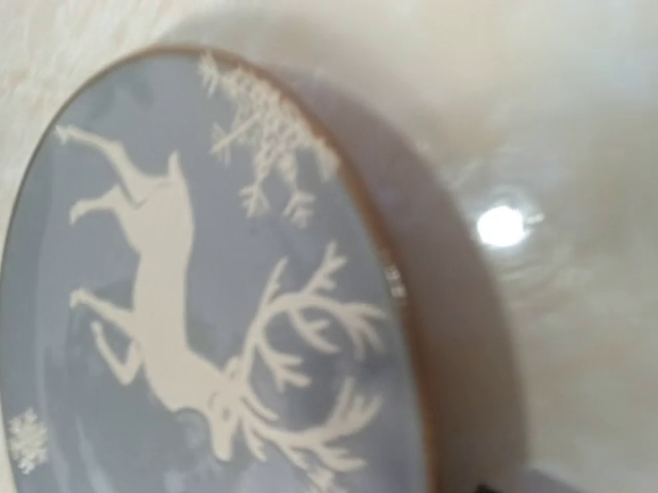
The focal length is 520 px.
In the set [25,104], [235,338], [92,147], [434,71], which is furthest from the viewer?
[25,104]

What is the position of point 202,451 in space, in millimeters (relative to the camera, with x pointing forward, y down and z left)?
(144, 59, 35)

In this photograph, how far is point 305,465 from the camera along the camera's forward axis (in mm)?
117

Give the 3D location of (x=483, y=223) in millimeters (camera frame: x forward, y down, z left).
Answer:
(104, -5, -32)

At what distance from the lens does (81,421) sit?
0.186 meters

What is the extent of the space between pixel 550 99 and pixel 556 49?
10 mm

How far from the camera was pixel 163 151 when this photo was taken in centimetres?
14.7

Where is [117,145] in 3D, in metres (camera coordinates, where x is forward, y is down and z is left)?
(0.161, -0.033, 0.067)

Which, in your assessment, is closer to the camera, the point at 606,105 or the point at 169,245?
the point at 606,105

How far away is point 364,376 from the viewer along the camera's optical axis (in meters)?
0.102

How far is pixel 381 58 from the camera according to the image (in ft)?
0.390

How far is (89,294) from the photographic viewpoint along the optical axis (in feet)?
0.596

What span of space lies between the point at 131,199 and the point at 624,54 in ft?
0.464

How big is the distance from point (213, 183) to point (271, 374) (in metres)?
0.051

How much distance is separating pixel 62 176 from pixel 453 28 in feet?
0.481

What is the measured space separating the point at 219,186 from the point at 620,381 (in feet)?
0.332

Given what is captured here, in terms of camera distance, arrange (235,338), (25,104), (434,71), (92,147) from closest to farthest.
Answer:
(434,71) → (235,338) → (92,147) → (25,104)

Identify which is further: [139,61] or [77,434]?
[77,434]

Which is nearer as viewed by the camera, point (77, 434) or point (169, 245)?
point (169, 245)

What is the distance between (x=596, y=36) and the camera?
0.089 meters

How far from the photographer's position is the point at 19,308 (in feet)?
0.666

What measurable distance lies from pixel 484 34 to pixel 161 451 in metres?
0.149

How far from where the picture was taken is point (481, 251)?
104 mm
